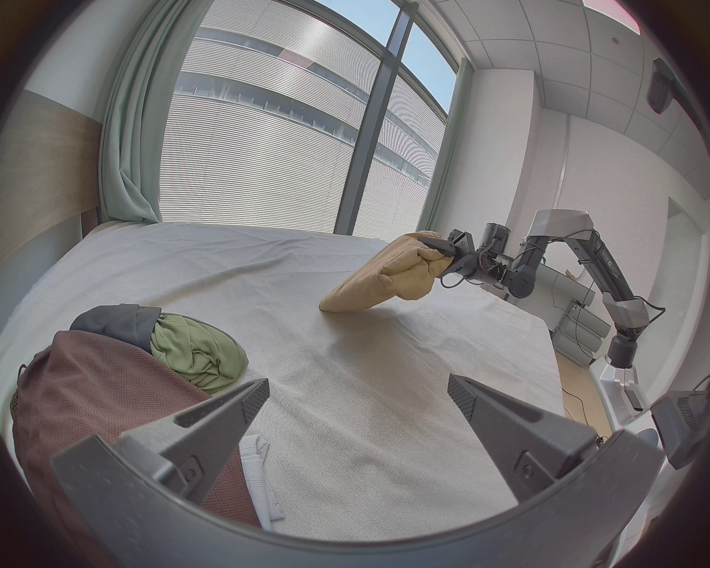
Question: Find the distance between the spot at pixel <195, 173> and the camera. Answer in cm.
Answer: The depth is 73 centimeters.

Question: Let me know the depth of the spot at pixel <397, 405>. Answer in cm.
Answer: Estimated at 24 centimeters.

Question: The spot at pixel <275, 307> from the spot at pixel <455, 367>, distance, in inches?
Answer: Approximately 15 inches.

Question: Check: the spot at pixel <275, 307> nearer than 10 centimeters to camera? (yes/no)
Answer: No

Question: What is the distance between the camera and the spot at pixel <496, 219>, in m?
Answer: Its depth is about 1.60 meters.

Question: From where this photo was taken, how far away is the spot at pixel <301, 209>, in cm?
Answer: Roughly 129 centimeters.

